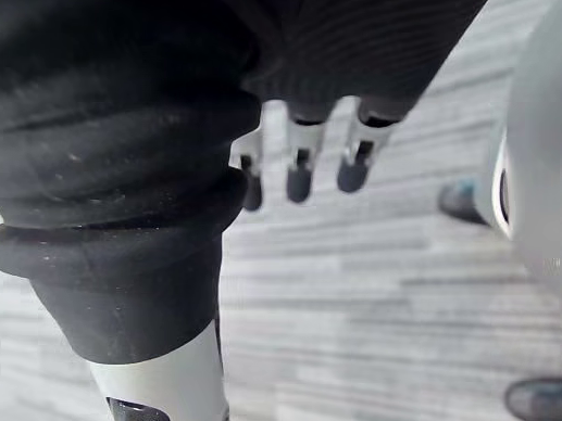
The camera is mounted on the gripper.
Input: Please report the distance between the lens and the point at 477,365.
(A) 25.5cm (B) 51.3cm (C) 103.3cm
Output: (B) 51.3cm
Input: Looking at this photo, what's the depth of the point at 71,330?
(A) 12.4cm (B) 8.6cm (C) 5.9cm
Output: (C) 5.9cm
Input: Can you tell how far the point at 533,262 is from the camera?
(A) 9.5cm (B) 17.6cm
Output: (B) 17.6cm
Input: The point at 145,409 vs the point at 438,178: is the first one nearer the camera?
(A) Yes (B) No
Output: (A) Yes
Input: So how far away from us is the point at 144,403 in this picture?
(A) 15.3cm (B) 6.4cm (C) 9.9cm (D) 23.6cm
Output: (B) 6.4cm
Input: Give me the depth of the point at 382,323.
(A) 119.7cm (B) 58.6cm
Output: (B) 58.6cm
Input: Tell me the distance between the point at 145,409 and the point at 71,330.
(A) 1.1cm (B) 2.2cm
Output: (B) 2.2cm
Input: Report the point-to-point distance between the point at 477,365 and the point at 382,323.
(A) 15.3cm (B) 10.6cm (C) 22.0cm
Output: (A) 15.3cm
